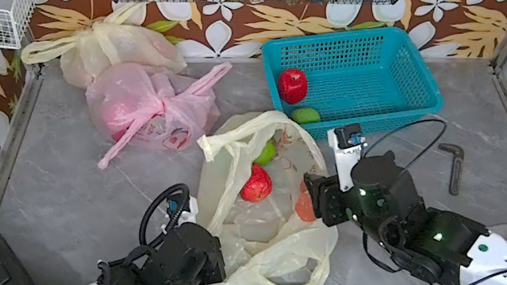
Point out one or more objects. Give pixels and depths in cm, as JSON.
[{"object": "grey allen key", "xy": [453, 183], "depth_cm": 100.6}, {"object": "pale yellow bag at back", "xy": [117, 38], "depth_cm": 107.0}]
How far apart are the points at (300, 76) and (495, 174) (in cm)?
46.7
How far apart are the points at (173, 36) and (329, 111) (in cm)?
42.4
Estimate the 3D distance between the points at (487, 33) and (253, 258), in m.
0.83
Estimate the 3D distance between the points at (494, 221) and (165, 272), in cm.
68.9
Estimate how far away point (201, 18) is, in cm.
117.5
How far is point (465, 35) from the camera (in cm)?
122.2
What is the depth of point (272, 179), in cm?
102.1
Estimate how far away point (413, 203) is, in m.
0.59
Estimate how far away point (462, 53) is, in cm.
125.7
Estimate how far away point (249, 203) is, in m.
0.98
